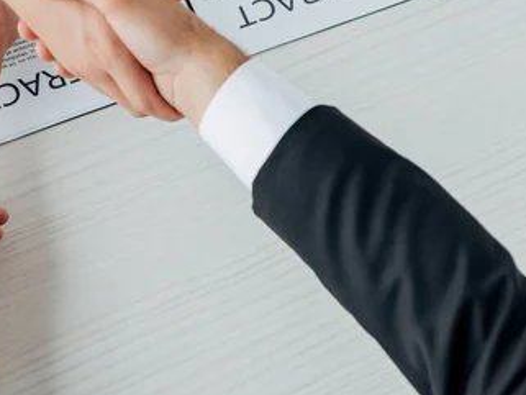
Question: Compute the depth of the white shirt cuff located at (251, 118) in camera coordinates. Use mm. Answer in JSON.
Answer: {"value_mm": 1026}

Question: What distance separates the spot at (443, 269) from the camera (mm)? Answer in JSON.
Answer: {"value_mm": 948}

Question: Work out how far the spot at (110, 294) is from the camera's viewpoint. Use mm. Answer in JSON.
Answer: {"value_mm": 1102}

Question: distance camera the spot at (154, 113)
Use mm. Answer in JSON.
Answer: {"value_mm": 1126}

Question: Is the separation between the spot at (72, 64) and the camera under 2000 millimeters? Answer in JSON.
Answer: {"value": true}

Question: The white shirt cuff located at (251, 118) to the spot at (443, 269), how far (mm)? Answer in JSON.
Answer: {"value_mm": 175}

